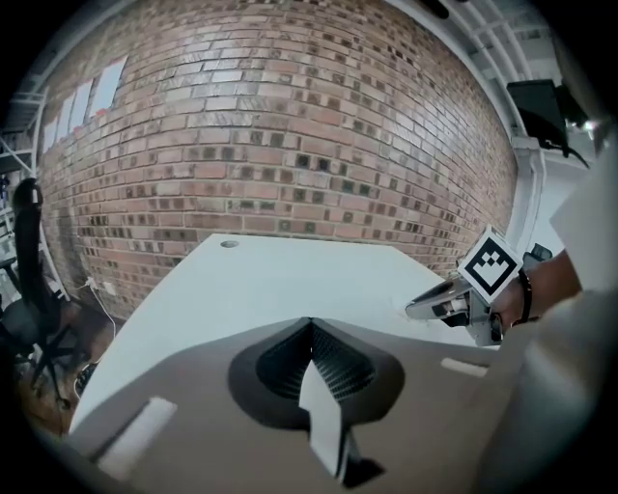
Operator: Of the point at (212, 141) and the bench at pixel (281, 274), which has the smaller depth?
a) the bench at pixel (281, 274)
b) the point at (212, 141)
Robot: a
Operator: What's the 3D distance the brick wall at pixel (289, 126) to the bench at pixel (281, 274)?
a) 18.8 in
b) 38.2 in
Robot: a
Operator: Depth ordering question: the brick wall at pixel (289, 126) in front of the point at (229, 308) relative to the camera?
a) Yes
b) No
Robot: b
Operator: Which is nearer to us in this shot, the point at (312, 135) or the point at (285, 347)?
a) the point at (285, 347)
b) the point at (312, 135)
Robot: a
Operator: 10 in — is the point at (351, 266) closer than that to the camera?
a) Yes
b) No
Robot: b
Operator: Could you estimate how far the point at (246, 130) is from the camera?
a) 15.3 in
b) 26.4 in
Robot: a
